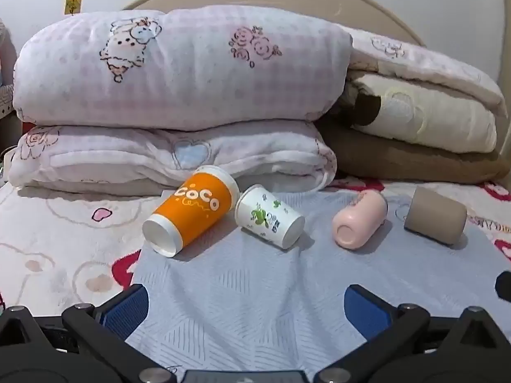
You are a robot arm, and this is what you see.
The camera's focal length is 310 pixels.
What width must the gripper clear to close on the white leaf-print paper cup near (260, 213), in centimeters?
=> 5.6 cm
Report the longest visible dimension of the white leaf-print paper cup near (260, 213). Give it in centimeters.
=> 9.5 cm
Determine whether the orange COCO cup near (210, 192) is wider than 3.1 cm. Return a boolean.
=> true
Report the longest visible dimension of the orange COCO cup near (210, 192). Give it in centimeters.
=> 14.9 cm
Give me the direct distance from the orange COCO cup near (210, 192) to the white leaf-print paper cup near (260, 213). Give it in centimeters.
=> 7.4 cm
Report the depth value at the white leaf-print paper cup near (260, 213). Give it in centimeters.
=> 40.3 cm
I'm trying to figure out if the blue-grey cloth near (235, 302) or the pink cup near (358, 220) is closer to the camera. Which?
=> the blue-grey cloth
